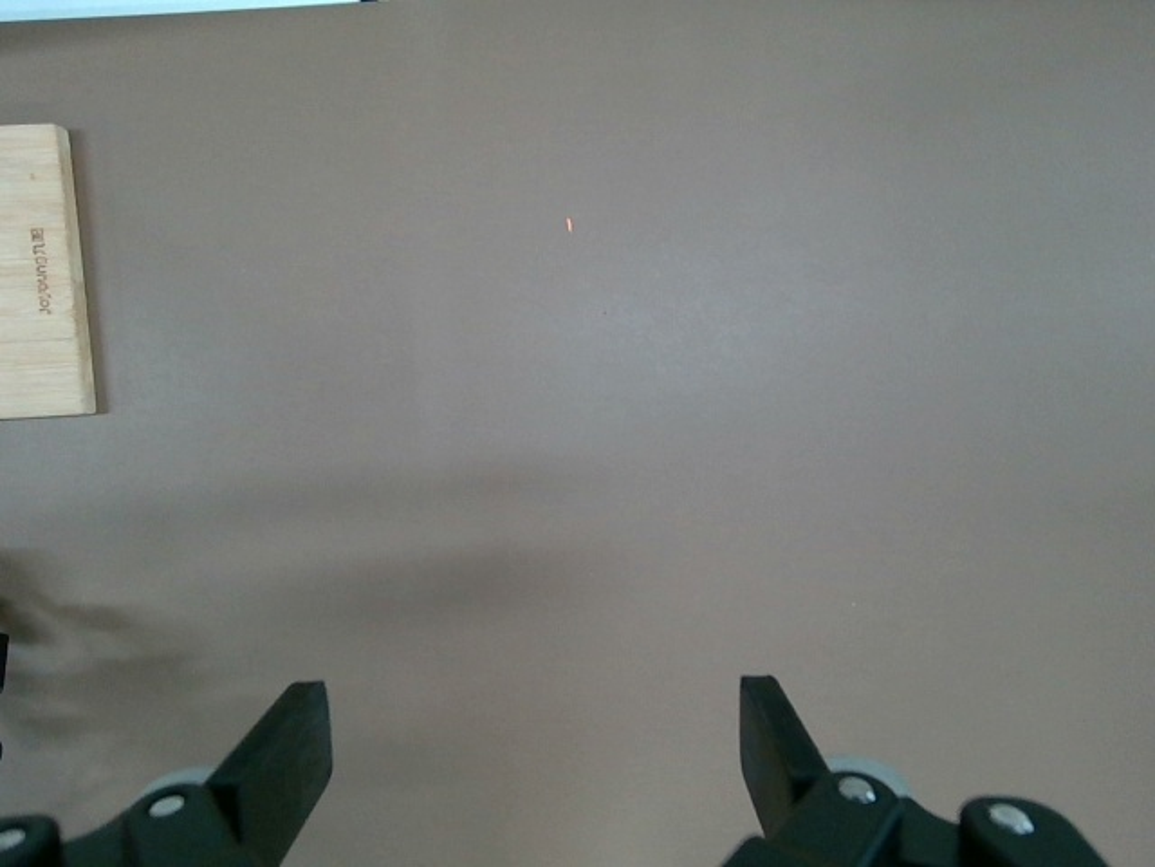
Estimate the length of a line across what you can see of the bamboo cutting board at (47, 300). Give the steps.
Real span ≈ 24.1 cm
Edge pixels: (47, 125), (47, 416)
Span in pixels = 416 − 125 = 291 px
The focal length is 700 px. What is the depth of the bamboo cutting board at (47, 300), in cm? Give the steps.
Distance = focal length × real span / span in pixels = 700 × 24.1 / 291 = 58.0 cm
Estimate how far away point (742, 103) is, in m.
0.589
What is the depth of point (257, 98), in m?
0.587
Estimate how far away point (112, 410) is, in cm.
60.5
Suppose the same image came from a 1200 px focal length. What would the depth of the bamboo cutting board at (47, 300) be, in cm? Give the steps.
Distance = focal length × real span / span in pixels = 1200 × 24.1 / 291 = 99.4 cm
